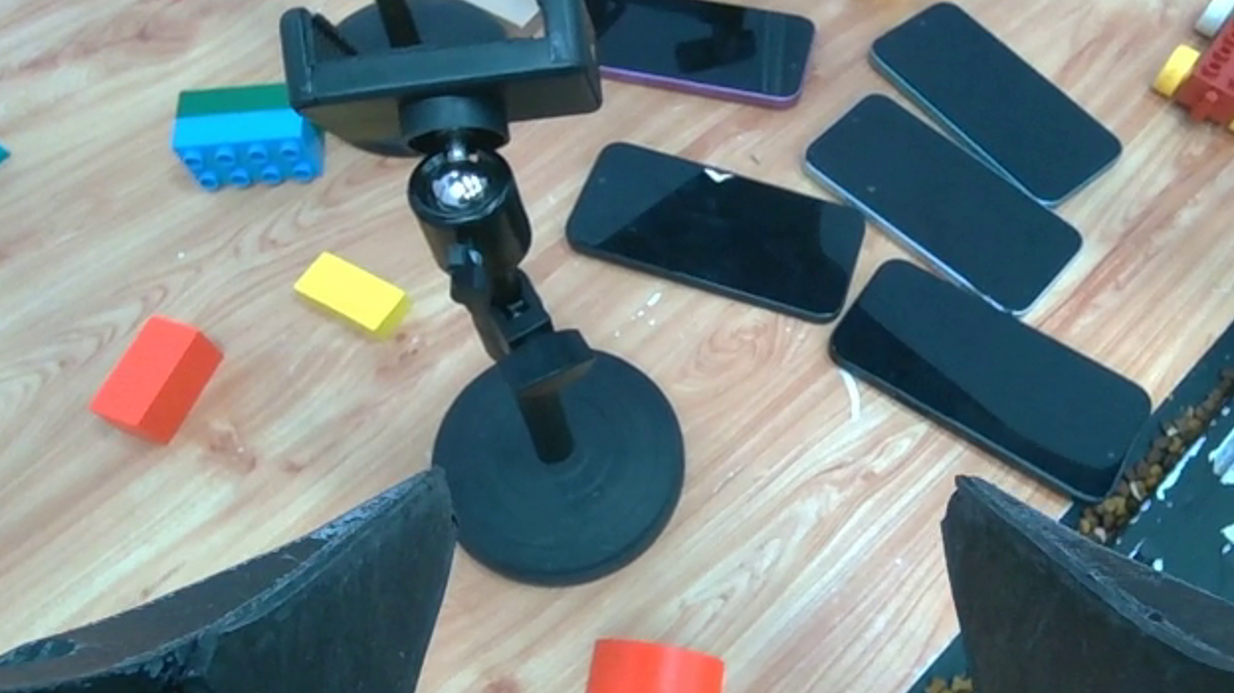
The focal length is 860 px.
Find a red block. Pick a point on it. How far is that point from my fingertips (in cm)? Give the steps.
Where the fingertips would meet: at (698, 490), depth: about 14.9 cm
Red block: at (157, 381), depth: about 37.5 cm
Forward = object depth - fingertip depth = 37.5 - 14.9 = 22.6 cm
Right of the fingertips: about -24.1 cm
Down from the fingertips: about -2.1 cm
Straight-line distance = sqrt(forward^2 + right^2 + down^2) = sqrt(22.6^2 + (-24.1)^2 + (-2.1)^2) = 33.1 cm
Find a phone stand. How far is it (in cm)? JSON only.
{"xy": [559, 442], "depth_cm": 35.5}
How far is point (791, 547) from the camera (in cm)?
37.8
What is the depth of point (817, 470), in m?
0.394
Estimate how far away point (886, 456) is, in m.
0.398
